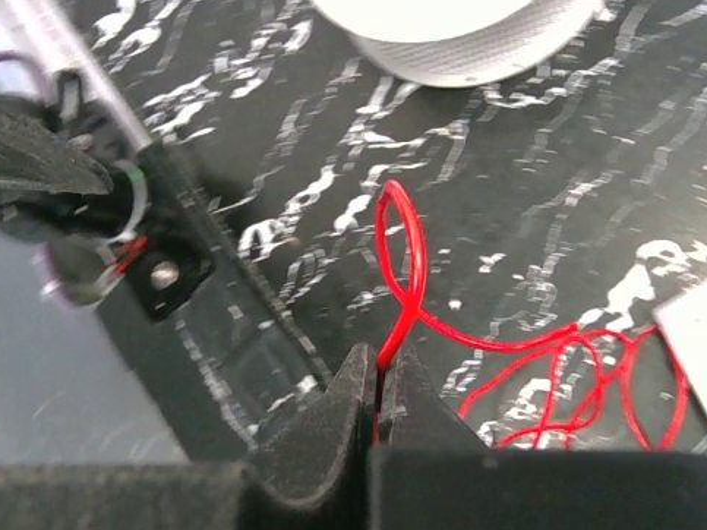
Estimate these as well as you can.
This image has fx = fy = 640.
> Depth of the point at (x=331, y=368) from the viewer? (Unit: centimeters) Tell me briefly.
The point at (x=331, y=368) is at a depth of 42.8 cm.
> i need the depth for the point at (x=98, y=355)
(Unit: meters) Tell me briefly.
Looking through the camera, the point at (x=98, y=355) is about 0.529 m away.
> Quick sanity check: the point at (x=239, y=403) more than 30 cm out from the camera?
yes
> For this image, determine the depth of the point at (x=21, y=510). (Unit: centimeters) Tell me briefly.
The range from the camera to the point at (x=21, y=510) is 3.4 cm.
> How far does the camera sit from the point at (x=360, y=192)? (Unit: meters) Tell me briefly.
From the viewpoint of this photo, the point at (x=360, y=192) is 0.435 m away.
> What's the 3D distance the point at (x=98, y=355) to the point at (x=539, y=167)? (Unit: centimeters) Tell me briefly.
distance from the point at (x=98, y=355) to the point at (x=539, y=167) is roughly 37.4 cm
